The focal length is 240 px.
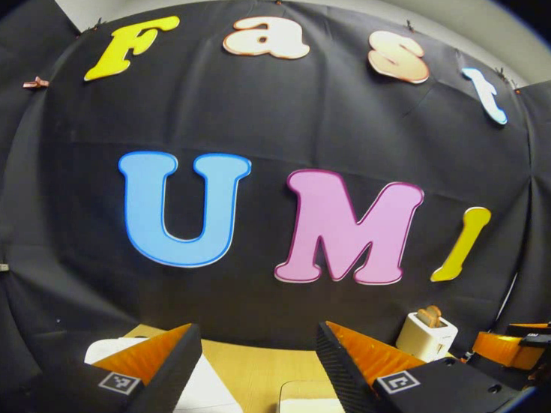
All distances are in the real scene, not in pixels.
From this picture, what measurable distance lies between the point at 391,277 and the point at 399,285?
0.171 ft

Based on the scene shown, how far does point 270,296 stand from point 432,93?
0.813m

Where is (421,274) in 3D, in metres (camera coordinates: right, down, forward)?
(0.436, 0.217, 0.588)

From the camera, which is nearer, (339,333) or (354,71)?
(339,333)

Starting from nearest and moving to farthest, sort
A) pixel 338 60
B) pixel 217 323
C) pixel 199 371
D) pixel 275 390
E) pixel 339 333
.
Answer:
1. pixel 339 333
2. pixel 199 371
3. pixel 275 390
4. pixel 338 60
5. pixel 217 323

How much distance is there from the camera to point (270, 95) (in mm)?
531

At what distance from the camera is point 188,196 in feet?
1.770

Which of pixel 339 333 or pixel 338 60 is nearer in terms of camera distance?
pixel 339 333

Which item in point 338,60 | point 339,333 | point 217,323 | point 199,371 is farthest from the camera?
point 217,323

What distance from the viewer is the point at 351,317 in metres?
0.614

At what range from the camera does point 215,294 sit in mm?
590

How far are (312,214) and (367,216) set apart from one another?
0.137m

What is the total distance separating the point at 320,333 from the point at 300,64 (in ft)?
2.115

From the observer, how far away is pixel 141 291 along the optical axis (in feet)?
1.911

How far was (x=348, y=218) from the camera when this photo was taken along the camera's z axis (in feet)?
1.796

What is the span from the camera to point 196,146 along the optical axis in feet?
1.738

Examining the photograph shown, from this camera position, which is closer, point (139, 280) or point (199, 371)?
point (199, 371)

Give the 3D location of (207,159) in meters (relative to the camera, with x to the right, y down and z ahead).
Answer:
(-0.155, -0.125, 0.528)

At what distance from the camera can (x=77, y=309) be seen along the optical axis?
53.7cm

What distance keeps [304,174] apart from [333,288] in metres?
0.344

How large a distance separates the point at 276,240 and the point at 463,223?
0.571 meters

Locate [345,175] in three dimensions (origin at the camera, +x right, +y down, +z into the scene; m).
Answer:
(0.165, -0.083, 0.543)

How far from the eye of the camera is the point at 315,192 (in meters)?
0.539
